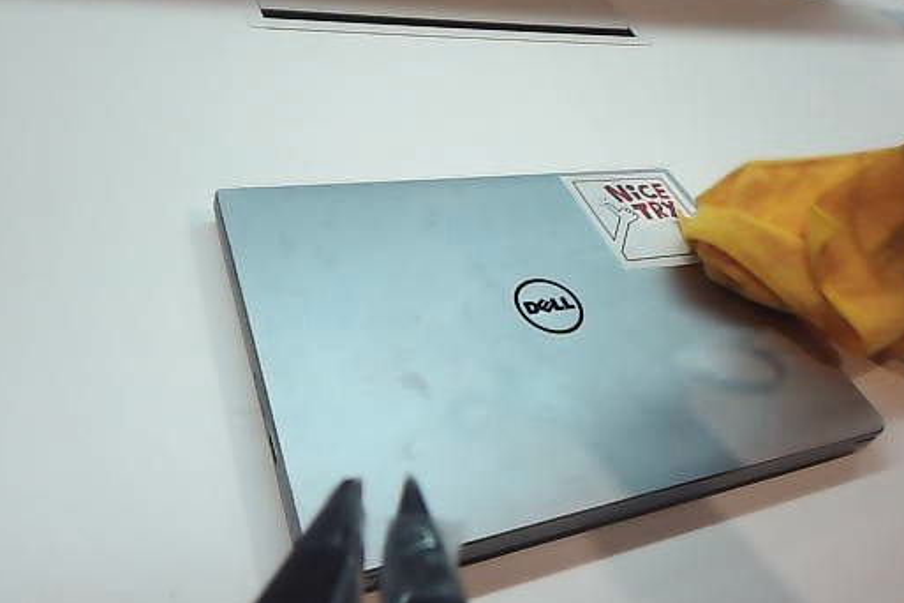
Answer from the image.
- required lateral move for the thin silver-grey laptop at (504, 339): right
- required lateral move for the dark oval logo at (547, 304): right
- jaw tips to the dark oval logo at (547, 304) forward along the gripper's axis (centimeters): 29
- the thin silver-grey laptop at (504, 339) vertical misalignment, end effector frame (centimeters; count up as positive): -19
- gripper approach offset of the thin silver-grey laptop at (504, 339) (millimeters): 262
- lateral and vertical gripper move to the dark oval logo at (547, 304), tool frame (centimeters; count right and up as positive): 6, -19
